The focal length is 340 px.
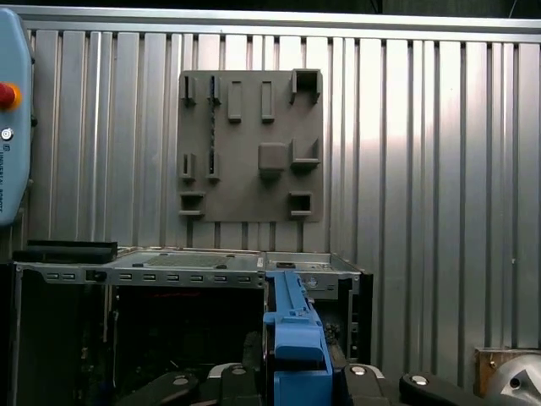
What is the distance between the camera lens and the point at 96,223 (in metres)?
0.479

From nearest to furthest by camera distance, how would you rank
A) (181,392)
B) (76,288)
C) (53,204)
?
1. (181,392)
2. (76,288)
3. (53,204)

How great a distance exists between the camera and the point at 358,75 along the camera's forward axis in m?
0.491

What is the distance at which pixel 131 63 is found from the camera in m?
0.485

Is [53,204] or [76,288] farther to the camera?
[53,204]

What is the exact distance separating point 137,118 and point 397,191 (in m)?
0.393

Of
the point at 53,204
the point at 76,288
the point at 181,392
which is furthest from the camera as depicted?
the point at 53,204

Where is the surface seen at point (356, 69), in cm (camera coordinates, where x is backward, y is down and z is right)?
(-49.1, -20.2, 12.7)

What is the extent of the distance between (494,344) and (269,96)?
0.485m

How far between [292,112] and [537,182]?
1.236ft

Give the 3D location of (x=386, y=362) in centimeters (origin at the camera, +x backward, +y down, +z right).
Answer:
(-47.9, 22.5, 16.8)

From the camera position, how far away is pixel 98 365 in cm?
45.8

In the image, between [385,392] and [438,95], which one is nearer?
[385,392]

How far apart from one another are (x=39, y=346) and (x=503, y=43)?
727 millimetres

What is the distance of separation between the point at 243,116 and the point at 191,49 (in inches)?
5.09

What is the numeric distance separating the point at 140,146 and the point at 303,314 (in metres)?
0.411

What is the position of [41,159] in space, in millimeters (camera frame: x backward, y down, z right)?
(-480, -69, -332)

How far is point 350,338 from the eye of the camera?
0.315 m

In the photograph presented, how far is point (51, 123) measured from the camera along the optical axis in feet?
1.581

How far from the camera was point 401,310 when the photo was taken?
481mm

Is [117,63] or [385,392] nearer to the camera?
[385,392]

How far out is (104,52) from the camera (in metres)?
0.485

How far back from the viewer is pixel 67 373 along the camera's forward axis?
1.401ft
